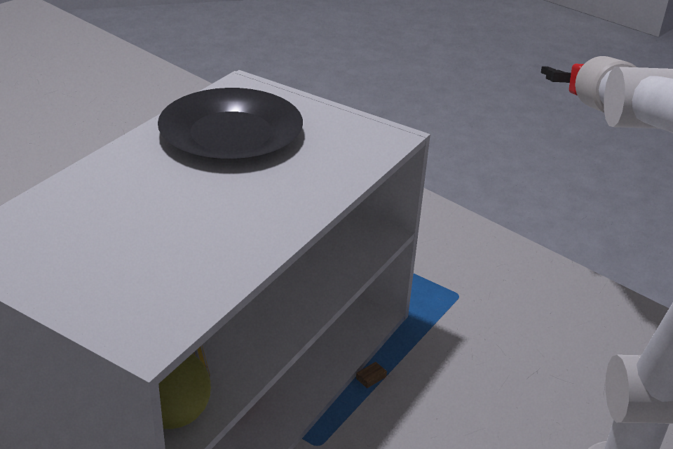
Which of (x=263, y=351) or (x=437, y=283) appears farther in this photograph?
(x=437, y=283)

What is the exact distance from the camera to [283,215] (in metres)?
0.887

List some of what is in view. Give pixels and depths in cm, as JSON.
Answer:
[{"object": "block", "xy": [371, 374], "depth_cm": 109.2}]

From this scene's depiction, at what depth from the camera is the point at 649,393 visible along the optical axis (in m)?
0.852

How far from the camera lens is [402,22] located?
356.4 centimetres

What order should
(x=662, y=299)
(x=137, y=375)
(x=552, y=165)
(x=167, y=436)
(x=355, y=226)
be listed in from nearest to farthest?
(x=137, y=375), (x=167, y=436), (x=355, y=226), (x=662, y=299), (x=552, y=165)

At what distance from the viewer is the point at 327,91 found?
304.1cm

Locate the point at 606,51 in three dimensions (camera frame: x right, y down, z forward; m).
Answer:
(1.046, -0.671, 3.418)

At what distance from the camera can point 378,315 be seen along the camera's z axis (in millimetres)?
1185

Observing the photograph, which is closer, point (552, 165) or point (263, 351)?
point (263, 351)

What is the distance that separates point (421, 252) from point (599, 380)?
328 mm

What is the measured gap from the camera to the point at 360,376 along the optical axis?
1.090 meters

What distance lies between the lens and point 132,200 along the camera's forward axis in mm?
897

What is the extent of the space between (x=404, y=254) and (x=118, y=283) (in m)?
0.445

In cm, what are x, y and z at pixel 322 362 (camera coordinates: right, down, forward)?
(-1.8, 17.3, 110.8)

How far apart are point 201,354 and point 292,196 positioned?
0.187m

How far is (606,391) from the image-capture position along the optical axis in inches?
35.97

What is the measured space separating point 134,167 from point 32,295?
22.1cm
